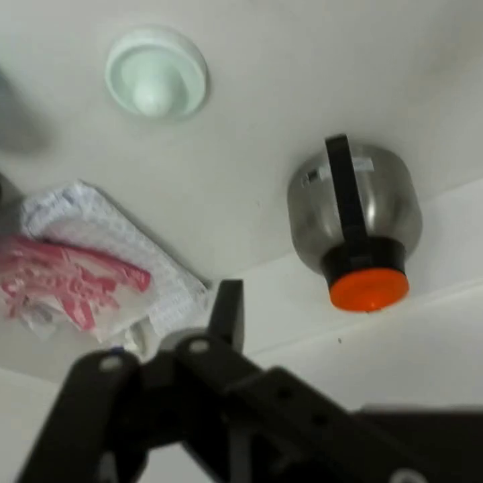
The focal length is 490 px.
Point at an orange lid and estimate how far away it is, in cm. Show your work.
Location: (369, 289)
Opposite edges: (330, 290), (408, 290)
Span in pixels = 408 − 330 = 78 px
Physical span ≈ 8.9 cm
Depth = focal length × physical span ÷ span in pixels = 490 × 8.9 ÷ 78 = 55.9 cm
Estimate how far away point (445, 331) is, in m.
0.612
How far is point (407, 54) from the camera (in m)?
0.520
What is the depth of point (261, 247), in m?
0.795
